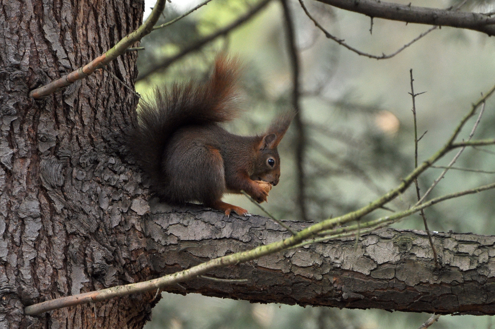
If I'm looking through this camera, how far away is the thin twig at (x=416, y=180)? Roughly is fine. 31 inches.
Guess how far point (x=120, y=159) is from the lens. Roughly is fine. 37 inches.
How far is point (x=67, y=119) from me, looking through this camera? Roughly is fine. 35 inches.
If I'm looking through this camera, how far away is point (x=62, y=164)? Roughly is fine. 34 inches.
